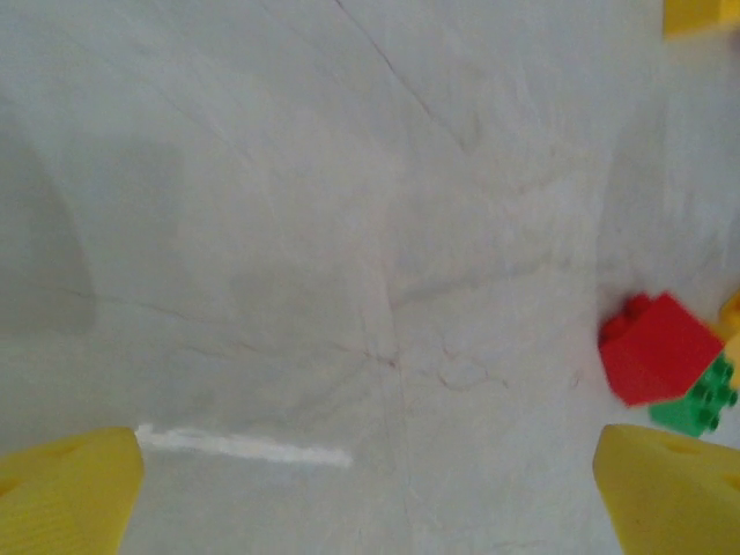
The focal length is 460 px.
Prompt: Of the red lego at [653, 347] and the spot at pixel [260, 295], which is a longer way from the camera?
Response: The red lego at [653, 347]

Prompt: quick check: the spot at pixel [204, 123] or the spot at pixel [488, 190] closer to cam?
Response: The spot at pixel [204, 123]

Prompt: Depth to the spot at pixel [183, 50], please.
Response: 9.4 cm

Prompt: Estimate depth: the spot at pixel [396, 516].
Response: 14.5 cm

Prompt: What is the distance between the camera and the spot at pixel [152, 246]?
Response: 9.8 cm

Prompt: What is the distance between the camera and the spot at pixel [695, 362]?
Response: 16.7 cm

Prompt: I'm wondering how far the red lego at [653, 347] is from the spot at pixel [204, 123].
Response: 17.0 cm

